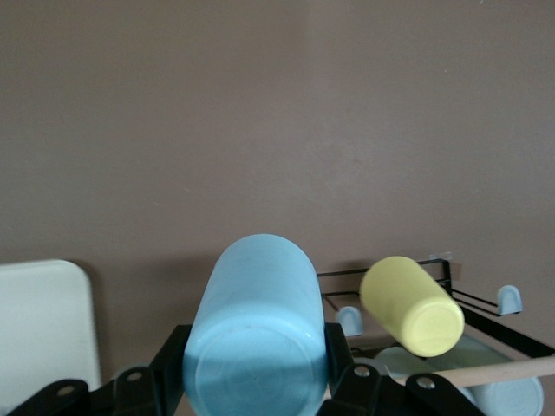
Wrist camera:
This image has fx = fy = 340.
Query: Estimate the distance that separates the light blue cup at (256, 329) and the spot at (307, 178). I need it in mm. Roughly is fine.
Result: 328
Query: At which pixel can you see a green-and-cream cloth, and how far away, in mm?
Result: Not visible
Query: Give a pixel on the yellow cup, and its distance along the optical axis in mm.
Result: (412, 303), 290 mm
